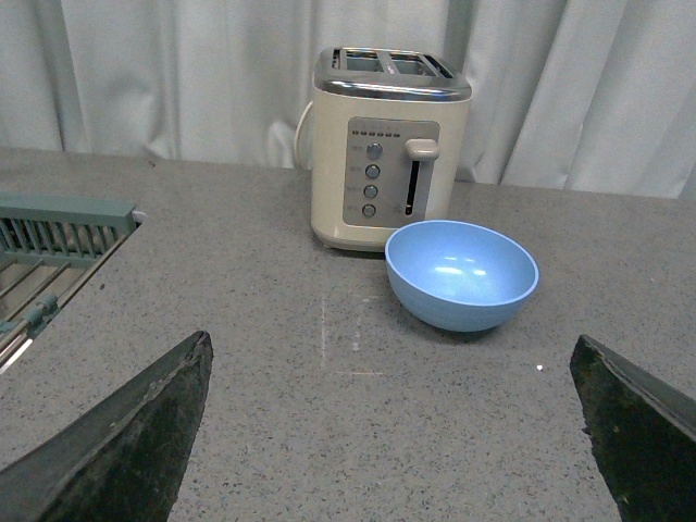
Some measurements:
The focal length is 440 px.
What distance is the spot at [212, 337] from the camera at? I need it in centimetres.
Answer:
37.0 cm
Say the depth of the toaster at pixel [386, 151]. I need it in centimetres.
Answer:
41.2 cm
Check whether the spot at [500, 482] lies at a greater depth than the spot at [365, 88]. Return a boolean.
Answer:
False
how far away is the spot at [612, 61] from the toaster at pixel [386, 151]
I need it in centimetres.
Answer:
41.6 cm
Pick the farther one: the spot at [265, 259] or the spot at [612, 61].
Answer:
The spot at [612, 61]
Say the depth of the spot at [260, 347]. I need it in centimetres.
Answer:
36.3 cm
